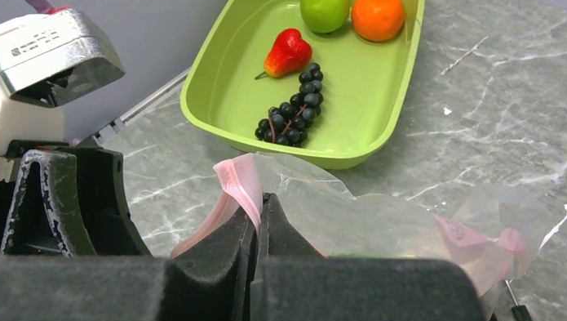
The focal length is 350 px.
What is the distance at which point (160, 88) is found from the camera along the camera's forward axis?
0.609m

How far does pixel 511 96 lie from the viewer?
0.485 metres

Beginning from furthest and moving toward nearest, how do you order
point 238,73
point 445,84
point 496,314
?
1. point 238,73
2. point 445,84
3. point 496,314

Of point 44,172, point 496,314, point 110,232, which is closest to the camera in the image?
point 44,172

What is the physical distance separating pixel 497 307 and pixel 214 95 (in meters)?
0.435

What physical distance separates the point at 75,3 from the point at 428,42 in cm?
50.8

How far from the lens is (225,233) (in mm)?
98

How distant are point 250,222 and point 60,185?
0.276 ft

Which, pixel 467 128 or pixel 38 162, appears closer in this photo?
pixel 38 162

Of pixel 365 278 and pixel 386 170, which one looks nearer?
pixel 365 278

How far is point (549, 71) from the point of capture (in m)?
0.495

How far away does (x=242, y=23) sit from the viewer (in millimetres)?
571

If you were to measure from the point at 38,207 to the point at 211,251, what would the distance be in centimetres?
9.7

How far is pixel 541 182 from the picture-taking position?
42.4cm

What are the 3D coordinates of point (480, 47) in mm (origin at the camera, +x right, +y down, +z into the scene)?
(296, -169, 531)

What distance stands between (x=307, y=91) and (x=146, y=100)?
29.1 cm

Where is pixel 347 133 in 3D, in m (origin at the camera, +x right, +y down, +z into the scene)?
(0.086, -0.037, 0.485)

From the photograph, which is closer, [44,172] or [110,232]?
[44,172]

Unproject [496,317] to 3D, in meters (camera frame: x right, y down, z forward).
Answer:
(0.217, 0.160, 0.365)

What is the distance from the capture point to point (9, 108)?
145 millimetres

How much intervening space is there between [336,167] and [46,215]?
0.328 m

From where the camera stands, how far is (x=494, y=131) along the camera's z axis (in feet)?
1.518

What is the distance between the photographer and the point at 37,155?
0.433ft
